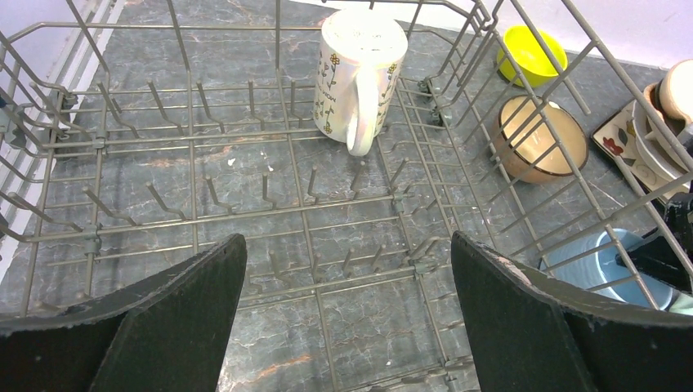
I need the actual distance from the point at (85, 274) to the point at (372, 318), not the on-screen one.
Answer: about 287 millimeters
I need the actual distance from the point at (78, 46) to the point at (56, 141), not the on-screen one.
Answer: about 152 millimeters
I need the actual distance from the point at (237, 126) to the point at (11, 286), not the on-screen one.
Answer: about 271 millimeters
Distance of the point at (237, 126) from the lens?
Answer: about 450 millimeters
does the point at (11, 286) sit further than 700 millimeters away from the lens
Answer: no
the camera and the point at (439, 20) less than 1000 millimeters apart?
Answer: yes
